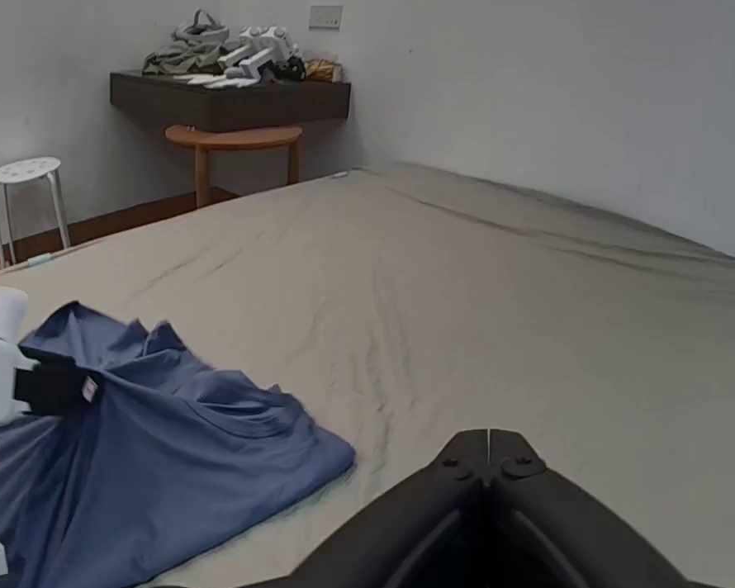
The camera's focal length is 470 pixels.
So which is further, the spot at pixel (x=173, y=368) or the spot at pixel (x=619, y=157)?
the spot at pixel (x=619, y=157)
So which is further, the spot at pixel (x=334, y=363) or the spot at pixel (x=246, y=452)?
the spot at pixel (x=334, y=363)
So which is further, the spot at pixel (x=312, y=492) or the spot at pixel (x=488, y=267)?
the spot at pixel (x=488, y=267)
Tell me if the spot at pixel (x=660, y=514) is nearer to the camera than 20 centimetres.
no
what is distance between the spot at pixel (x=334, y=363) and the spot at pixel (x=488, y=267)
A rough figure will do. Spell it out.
forty-three centimetres
